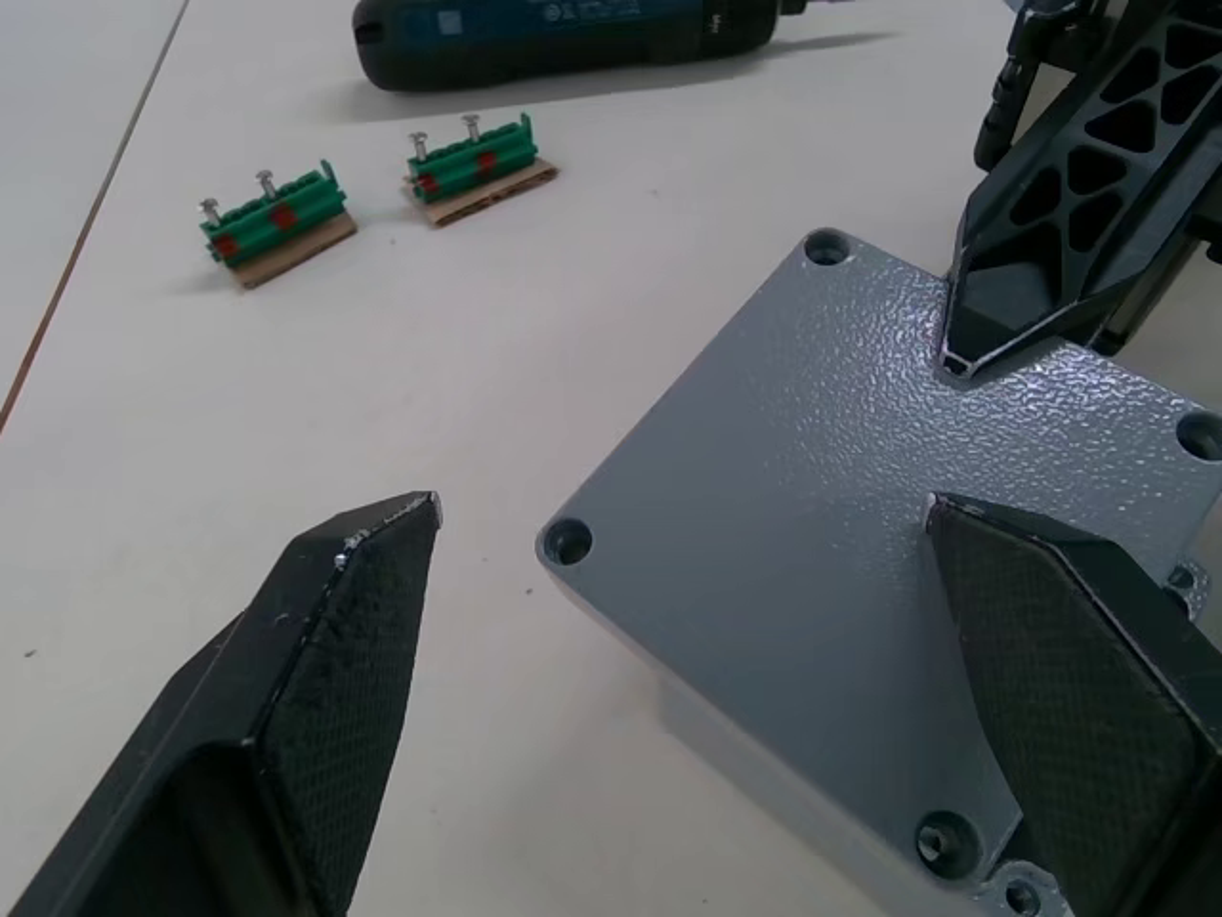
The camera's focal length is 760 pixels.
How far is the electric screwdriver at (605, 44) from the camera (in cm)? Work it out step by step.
Actual size ≈ 16.2 cm
Edges: (358, 44), (760, 44)
Size in pixels = 760 - 358 = 402 px
Distance = focal length · actual size / size in pixels = 760 · 16.2 / 402 = 30.6 cm
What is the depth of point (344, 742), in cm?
6.9
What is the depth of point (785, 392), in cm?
12.0
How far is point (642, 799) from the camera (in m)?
0.15
